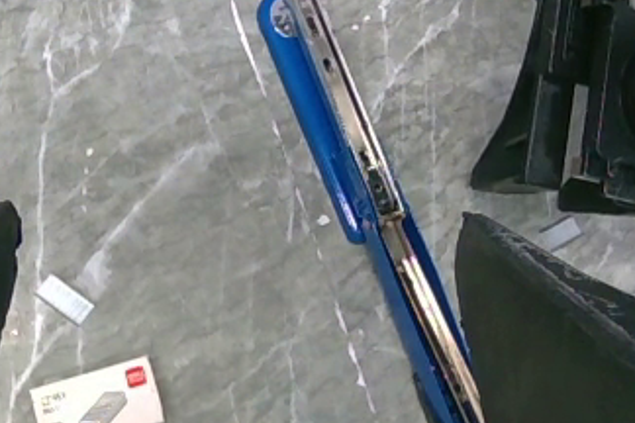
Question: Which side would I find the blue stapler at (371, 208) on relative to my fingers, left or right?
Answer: right

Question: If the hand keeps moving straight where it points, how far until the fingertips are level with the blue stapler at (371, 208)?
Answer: 0.142 metres

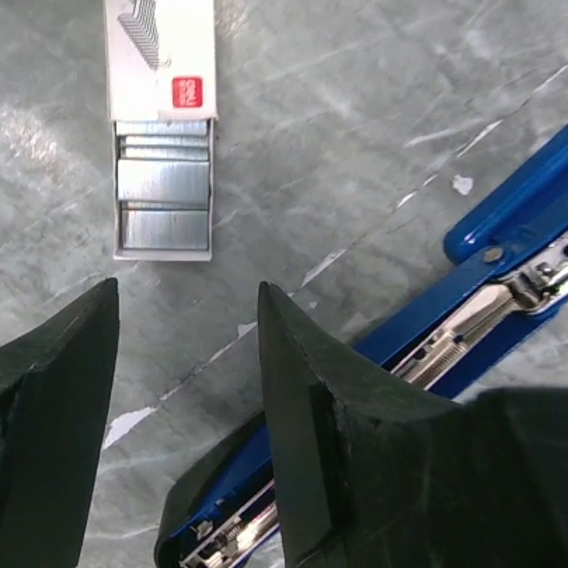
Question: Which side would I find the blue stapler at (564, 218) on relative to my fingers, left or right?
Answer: right

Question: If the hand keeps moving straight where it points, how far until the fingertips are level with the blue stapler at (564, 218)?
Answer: 0.018 metres

